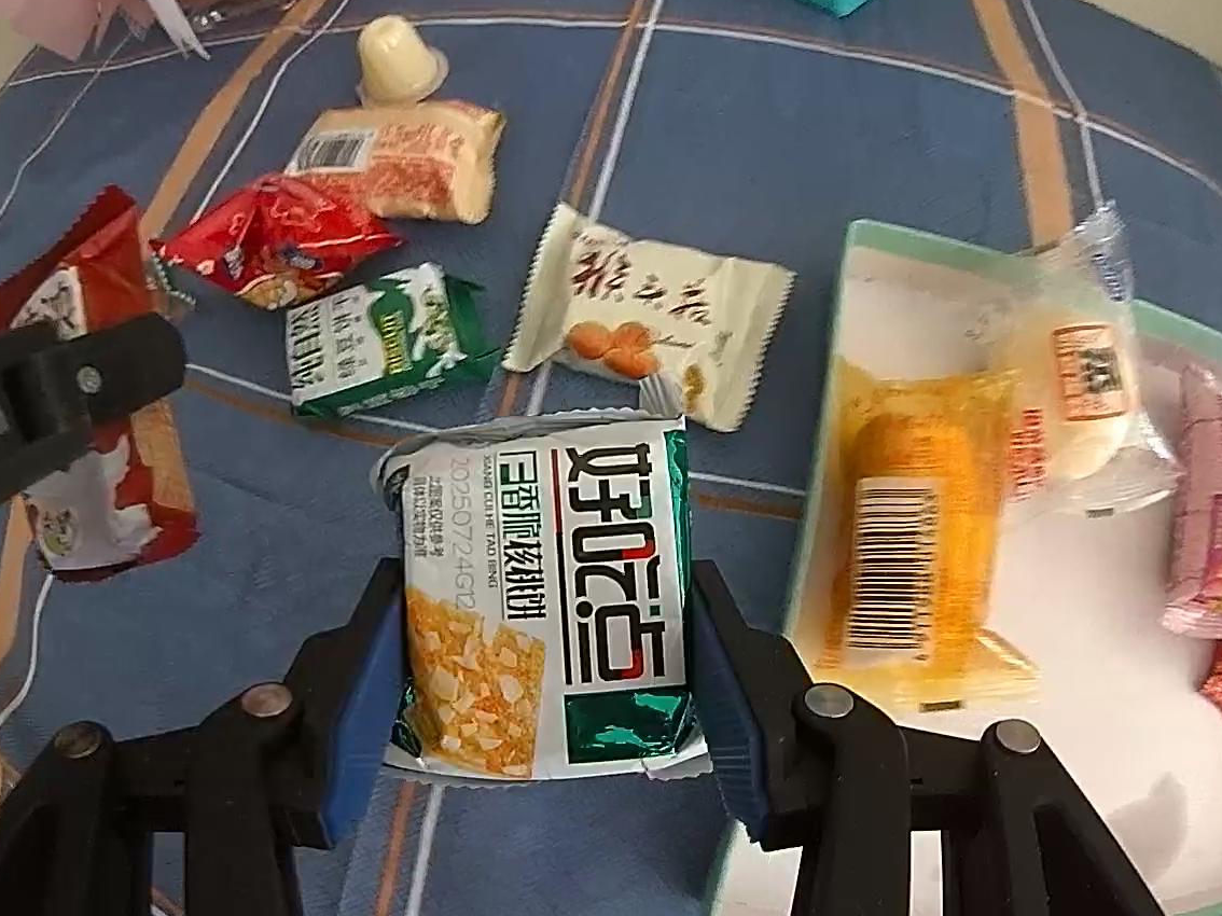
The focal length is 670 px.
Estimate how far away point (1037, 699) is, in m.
0.157
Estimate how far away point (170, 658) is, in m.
0.209
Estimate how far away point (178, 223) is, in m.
0.299
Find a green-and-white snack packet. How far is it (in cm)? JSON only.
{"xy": [392, 337], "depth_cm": 21.9}
